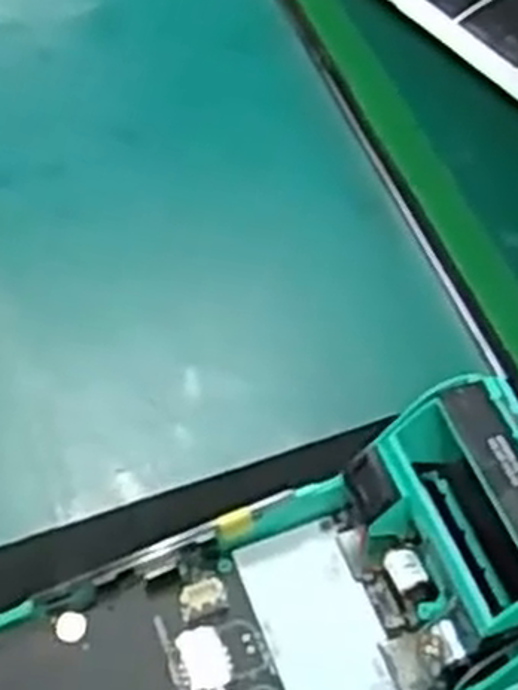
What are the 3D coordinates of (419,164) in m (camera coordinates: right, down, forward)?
(0.067, -0.076, 0.472)

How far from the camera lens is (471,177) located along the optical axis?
18.21 inches

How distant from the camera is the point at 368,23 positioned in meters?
0.510

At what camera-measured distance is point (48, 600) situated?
339 millimetres

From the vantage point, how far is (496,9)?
1.629 ft

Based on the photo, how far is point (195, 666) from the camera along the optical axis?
0.334m

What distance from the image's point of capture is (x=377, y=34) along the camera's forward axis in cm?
50.7

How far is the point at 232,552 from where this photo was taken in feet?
1.165

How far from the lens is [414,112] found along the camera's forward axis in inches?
19.21

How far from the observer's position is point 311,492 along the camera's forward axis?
13.80 inches
